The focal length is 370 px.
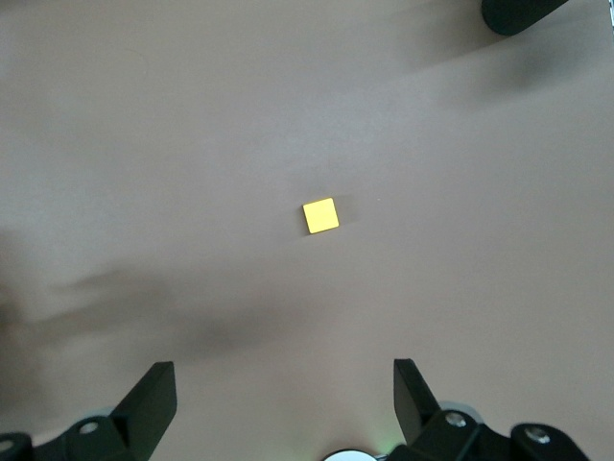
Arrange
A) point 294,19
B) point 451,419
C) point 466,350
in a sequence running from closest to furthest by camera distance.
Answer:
1. point 451,419
2. point 294,19
3. point 466,350

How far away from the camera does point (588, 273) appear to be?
0.70 meters

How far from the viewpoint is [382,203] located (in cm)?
66.9

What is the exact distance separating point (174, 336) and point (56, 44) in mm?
538

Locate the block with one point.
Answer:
(319, 215)

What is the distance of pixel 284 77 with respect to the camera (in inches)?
24.93

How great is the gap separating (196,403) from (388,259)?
1.492ft

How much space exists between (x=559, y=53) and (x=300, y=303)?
2.094ft

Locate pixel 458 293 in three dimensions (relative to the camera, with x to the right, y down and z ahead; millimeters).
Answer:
(280, 115, 696)

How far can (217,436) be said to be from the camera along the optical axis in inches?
28.12

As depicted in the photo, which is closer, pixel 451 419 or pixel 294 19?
pixel 451 419

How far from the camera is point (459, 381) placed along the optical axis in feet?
2.36

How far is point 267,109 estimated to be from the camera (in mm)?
639

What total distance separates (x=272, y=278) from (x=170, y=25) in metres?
0.46

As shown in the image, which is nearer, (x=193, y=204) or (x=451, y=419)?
(x=451, y=419)

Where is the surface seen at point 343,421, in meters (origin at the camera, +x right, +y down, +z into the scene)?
(0.068, 0.369, 0.721)

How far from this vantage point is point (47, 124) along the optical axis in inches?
24.68

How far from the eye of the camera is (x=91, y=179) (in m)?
0.64
